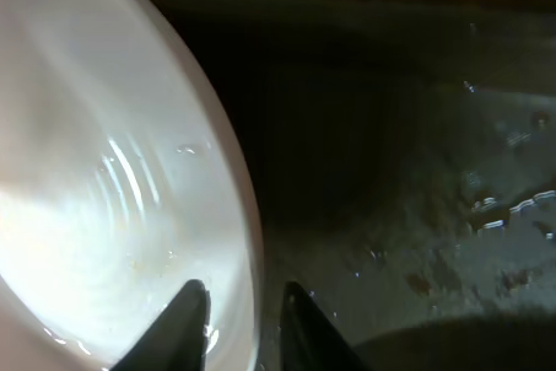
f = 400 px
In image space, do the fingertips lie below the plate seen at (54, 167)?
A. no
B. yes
B
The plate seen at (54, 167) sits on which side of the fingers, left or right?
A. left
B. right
A
